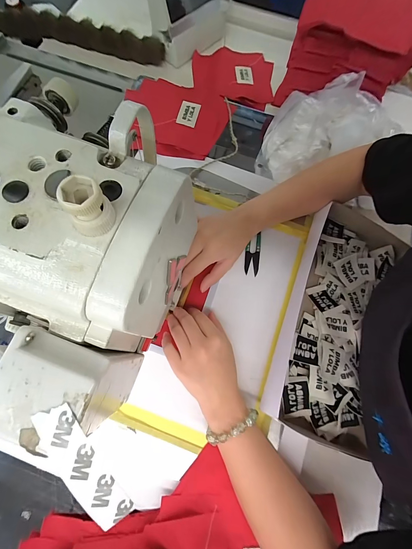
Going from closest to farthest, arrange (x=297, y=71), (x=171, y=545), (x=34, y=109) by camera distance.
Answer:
(x=34, y=109), (x=171, y=545), (x=297, y=71)

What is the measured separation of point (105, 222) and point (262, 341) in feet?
1.032

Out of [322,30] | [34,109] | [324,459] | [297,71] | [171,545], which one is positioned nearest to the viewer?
[34,109]

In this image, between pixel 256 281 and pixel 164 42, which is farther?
pixel 164 42

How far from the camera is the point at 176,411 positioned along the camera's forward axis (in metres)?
0.335

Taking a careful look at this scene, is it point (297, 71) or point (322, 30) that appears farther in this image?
point (297, 71)

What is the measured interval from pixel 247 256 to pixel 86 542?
1.299 feet

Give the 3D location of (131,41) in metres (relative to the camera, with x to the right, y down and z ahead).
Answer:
(-0.148, -0.459, 0.502)

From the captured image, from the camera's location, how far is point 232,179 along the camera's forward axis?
1.461 ft

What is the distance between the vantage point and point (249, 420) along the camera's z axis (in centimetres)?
29.2

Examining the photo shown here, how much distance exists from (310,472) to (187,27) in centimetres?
77.7

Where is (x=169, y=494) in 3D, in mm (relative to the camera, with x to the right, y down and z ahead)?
(-44, 260, 302)

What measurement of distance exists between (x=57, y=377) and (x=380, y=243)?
0.482 meters

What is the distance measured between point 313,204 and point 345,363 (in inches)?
8.90

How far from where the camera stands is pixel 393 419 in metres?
0.254

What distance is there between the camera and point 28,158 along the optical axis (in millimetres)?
127

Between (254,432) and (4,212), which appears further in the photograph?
(254,432)

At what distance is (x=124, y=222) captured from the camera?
0.121 meters

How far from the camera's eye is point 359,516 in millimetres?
323

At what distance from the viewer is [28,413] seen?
10.6cm

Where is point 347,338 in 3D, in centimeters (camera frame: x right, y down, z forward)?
(19.1, 8.7, 36.0)

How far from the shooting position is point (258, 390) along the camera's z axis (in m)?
0.351

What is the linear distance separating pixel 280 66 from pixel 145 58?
0.296 meters
